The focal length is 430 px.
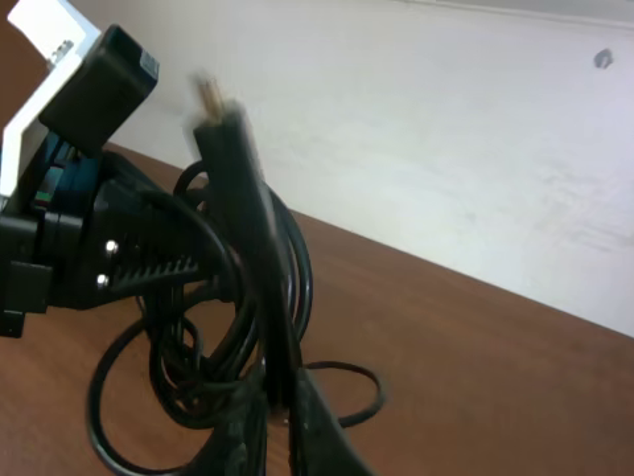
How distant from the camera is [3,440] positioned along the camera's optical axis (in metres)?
0.380

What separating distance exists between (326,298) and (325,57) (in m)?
0.359

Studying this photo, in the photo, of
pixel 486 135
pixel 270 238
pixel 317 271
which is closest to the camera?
pixel 270 238

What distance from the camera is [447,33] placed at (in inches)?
22.10

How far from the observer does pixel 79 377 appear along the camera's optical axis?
1.471 ft

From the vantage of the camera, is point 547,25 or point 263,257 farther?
point 547,25

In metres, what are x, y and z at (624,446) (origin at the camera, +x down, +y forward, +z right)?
(0.219, 0.475, 0.322)

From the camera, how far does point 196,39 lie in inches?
29.05

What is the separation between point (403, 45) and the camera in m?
0.590

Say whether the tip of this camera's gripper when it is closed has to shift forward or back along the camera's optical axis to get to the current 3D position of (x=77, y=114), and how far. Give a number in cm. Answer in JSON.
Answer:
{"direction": "forward", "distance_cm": 6.2}

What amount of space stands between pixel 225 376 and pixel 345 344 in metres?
0.341

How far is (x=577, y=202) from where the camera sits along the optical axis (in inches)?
22.81

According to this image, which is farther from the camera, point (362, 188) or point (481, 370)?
point (362, 188)

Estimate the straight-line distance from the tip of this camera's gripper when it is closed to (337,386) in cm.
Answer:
41.6

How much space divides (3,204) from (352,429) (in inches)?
15.22

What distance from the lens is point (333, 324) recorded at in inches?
22.43

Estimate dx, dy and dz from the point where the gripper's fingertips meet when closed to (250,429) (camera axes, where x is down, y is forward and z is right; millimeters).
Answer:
(-5, -29, -3)

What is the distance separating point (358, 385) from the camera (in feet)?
1.619

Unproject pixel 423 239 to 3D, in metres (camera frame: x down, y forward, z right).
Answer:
(0.003, 0.707, 0.170)

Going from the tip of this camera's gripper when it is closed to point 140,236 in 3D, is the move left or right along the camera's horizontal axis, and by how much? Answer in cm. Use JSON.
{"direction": "left", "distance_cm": 7.6}

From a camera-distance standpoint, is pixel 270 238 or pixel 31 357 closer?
pixel 270 238

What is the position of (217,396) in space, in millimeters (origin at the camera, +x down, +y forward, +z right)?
(82, 219, -52)

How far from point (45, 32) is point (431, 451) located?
1.512 feet

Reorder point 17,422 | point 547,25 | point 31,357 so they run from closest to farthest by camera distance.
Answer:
point 17,422 → point 31,357 → point 547,25

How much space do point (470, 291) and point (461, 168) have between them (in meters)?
0.185

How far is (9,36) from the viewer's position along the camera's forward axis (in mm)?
843

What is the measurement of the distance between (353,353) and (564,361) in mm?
273
